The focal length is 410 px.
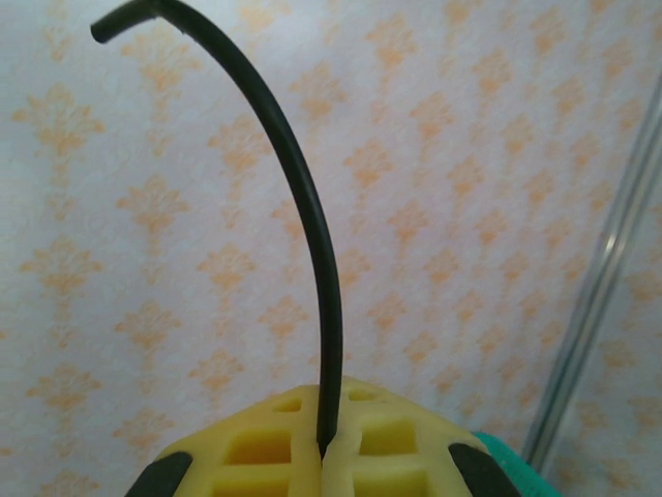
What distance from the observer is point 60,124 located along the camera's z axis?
31.4 centimetres

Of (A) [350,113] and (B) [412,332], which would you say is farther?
(B) [412,332]

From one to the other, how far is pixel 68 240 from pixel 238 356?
0.679 feet

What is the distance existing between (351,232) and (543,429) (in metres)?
0.607

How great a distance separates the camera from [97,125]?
0.325 meters

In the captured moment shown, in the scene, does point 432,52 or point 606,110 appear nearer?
point 432,52

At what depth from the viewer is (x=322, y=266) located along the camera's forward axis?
6.4cm

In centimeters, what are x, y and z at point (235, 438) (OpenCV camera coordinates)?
(-1.5, 3.1, 6.7)

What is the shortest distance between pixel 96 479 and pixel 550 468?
78.4 centimetres

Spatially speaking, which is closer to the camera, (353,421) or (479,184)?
(353,421)

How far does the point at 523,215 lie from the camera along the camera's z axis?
57.7 cm

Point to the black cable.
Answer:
(317, 238)

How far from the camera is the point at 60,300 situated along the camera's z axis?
35.6 cm

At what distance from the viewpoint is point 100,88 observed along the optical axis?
317mm

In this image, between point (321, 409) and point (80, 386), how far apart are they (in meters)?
0.409

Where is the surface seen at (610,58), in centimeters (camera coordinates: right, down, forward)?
(38.4, -25.7, 54.4)

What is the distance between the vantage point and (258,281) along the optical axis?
1.421 feet

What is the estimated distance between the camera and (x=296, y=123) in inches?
15.54
